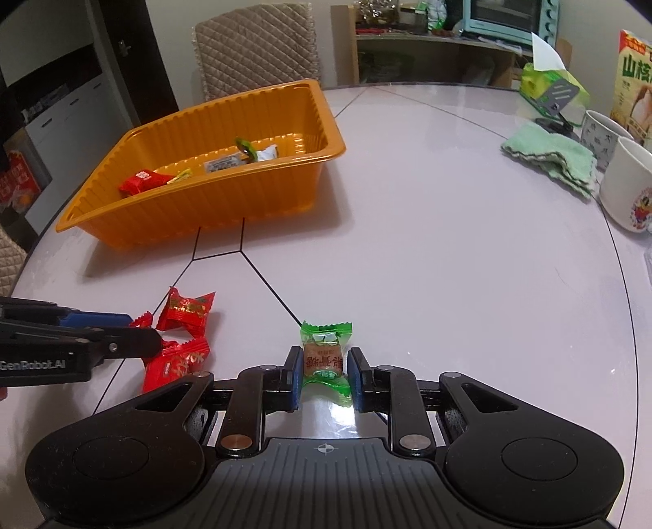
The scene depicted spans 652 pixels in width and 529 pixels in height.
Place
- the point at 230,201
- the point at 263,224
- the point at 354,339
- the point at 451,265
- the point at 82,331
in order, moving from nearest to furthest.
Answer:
the point at 82,331, the point at 354,339, the point at 451,265, the point at 230,201, the point at 263,224

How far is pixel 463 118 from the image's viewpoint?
14.64 inches

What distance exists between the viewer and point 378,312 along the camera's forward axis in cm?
19.8

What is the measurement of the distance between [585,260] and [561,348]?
105 millimetres

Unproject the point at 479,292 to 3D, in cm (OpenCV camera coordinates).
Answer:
(10.9, 0.8, 19.7)

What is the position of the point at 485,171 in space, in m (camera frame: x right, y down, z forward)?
(0.174, -0.120, 0.284)

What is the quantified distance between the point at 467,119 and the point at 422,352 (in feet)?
1.222

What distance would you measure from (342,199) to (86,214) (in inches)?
9.30

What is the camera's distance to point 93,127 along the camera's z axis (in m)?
1.793

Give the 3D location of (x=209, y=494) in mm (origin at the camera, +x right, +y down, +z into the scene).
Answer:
(-20, 37, 41)

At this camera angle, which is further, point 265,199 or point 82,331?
point 265,199

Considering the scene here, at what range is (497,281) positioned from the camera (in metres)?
0.201

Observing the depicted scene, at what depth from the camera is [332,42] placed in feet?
3.254

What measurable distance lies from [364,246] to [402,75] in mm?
1278

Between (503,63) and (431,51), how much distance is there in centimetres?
37.8

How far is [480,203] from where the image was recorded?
0.831ft

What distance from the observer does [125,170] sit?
1.007 ft

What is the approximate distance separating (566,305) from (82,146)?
9.434 ft

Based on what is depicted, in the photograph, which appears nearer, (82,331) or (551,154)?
(82,331)

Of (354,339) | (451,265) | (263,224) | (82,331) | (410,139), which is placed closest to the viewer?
(82,331)

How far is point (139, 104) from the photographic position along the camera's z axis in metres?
2.251

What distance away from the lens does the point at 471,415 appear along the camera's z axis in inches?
2.49
